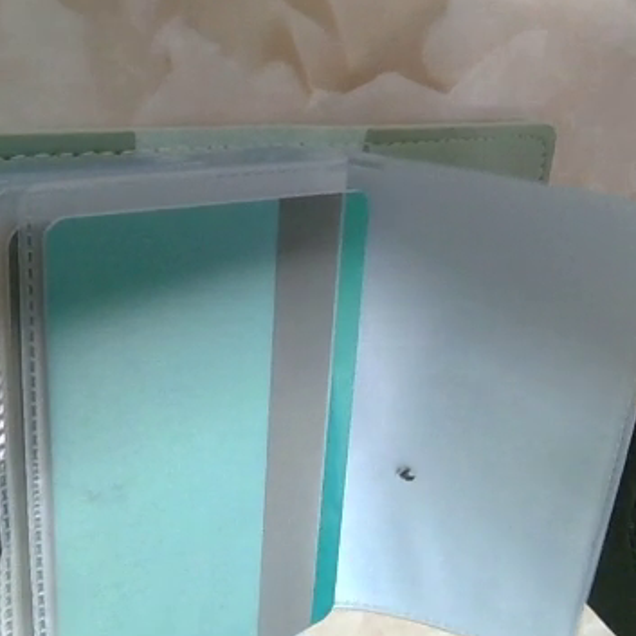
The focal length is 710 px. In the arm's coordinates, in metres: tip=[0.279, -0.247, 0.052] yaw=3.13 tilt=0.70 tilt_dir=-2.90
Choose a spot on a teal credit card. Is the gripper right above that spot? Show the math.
Teal credit card: at (202, 325)
Spot straight below the gripper: (224, 422)
Error right in the image ≈ -0.003 m
Error up in the image ≈ 0.017 m
Image right, in the arm's axes = (cos(yaw), sin(yaw)) = (cos(3.13), sin(3.13)) = (-1.000, 0.012)
Image up, in the arm's axes = (-sin(yaw), cos(yaw)) = (-0.012, -1.000)
Move = error right * image right + error up * image up = -0.003 * (-1.000, 0.012) + 0.017 * (-0.012, -1.000) = (0.003, -0.017) m
Goal = tip + move = (0.279, -0.247) + (0.003, -0.017) = (0.282, -0.264) m
Length of the move = sqrt(0.003^2 + (-0.017)^2) = 0.017 m
Lined up (within 0.02 m)? 0.017 < 0.02, so yes
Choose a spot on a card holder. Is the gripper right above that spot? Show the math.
Card holder: at (510, 294)
Spot straight below the gripper: (224, 422)
Error right in the image ≈ 0.034 m
Error up in the image ≈ 0.021 m
Image right, in the arm's axes = (cos(yaw), sin(yaw)) = (cos(3.13), sin(3.13)) = (-1.000, 0.012)
Image up, in the arm's axes = (-sin(yaw), cos(yaw)) = (-0.012, -1.000)
Move = error right * image right + error up * image up = 0.034 * (-1.000, 0.012) + 0.021 * (-0.012, -1.000) = (-0.034, -0.021) m
Goal = tip + move = (0.279, -0.247) + (-0.034, -0.021) = (0.245, -0.268) m
Length of the move = sqrt((-0.034)^2 + (-0.021)^2) = 0.040 m
Lined up (within 0.02 m)? 0.040 >= 0.02, so no
